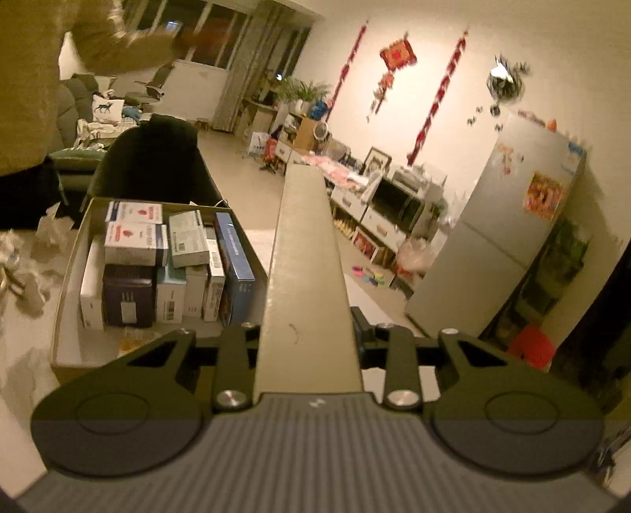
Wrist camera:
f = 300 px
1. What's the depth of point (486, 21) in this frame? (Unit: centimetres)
163.1 centimetres
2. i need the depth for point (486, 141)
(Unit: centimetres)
185.2 centimetres
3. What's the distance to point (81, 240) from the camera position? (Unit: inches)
11.2 inches
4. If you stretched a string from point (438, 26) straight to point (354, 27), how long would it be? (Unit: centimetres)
123.6 centimetres
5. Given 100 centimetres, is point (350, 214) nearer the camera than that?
no
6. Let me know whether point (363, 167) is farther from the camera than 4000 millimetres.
no
